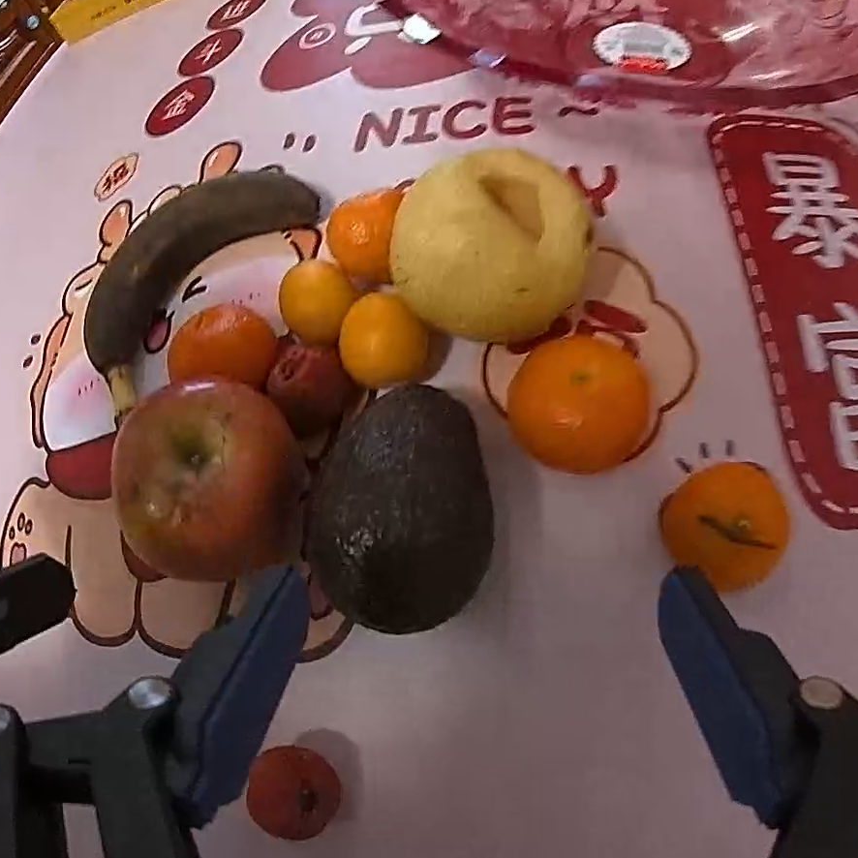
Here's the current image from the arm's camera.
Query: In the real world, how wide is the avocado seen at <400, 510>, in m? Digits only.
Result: 0.054
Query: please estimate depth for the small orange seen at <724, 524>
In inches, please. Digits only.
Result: 6.1
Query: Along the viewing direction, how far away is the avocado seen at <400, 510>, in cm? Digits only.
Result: 15.4
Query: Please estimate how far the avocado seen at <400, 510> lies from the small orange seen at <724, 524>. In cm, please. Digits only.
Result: 9.0
